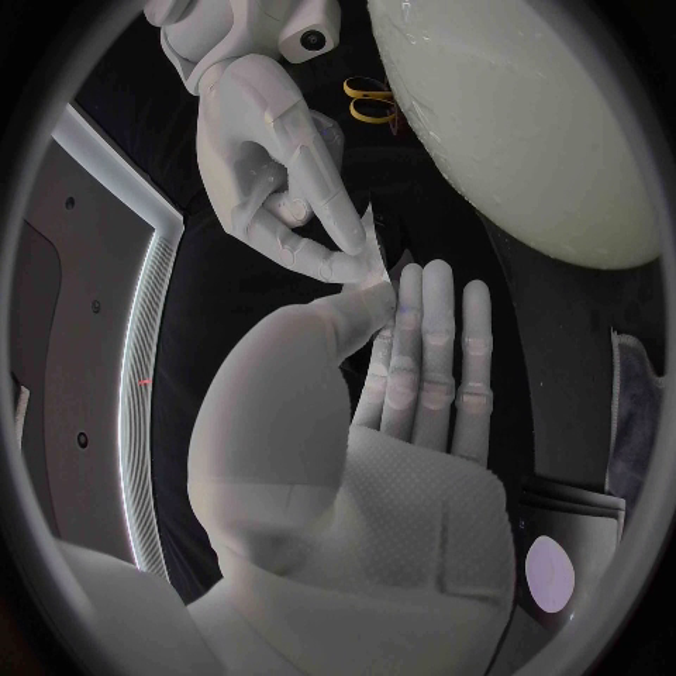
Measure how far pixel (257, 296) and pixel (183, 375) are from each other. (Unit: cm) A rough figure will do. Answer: around 55 centimetres
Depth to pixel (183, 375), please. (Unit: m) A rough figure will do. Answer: around 0.78 metres
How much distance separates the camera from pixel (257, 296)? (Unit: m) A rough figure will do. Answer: around 0.71 metres
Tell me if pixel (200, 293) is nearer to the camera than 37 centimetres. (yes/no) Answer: no
